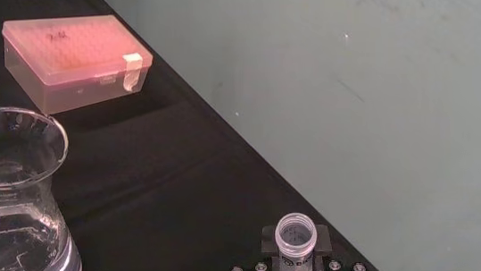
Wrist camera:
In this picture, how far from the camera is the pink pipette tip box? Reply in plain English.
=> Approximately 33.0 cm.
